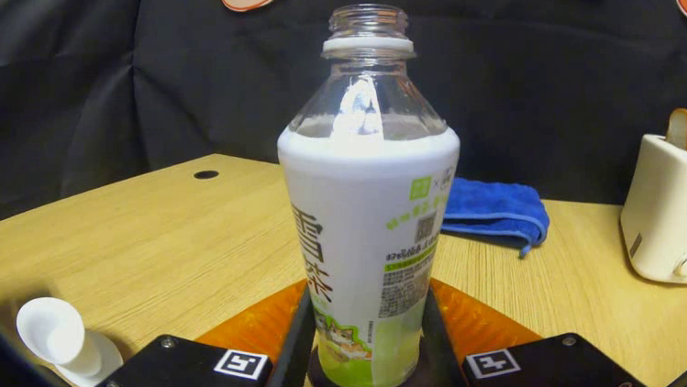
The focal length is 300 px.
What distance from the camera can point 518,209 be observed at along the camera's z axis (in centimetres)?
31.1

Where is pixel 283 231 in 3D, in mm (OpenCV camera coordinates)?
(-73, 54, 351)

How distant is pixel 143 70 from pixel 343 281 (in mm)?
819

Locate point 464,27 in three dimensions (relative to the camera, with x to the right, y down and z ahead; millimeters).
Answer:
(162, -250, 312)

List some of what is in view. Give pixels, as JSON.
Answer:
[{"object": "teacup", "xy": [51, 333]}, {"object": "cream toaster", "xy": [680, 209]}, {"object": "uncapped water bottle", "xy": [368, 205]}]

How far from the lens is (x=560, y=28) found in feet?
0.804

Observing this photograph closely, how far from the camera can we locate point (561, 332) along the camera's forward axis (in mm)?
160

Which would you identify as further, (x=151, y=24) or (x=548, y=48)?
(x=151, y=24)

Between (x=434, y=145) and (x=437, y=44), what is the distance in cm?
36.0

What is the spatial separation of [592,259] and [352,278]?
30.8 centimetres

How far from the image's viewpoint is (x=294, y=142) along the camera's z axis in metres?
0.081

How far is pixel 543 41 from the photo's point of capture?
26.8 centimetres

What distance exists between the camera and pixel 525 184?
1.257 feet

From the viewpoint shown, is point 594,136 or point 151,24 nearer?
point 594,136

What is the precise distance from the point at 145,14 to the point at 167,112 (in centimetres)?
32.9

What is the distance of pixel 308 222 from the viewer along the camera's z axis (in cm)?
8.9

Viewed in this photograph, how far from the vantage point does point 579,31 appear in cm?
23.2

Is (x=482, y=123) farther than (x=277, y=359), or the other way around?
(x=482, y=123)
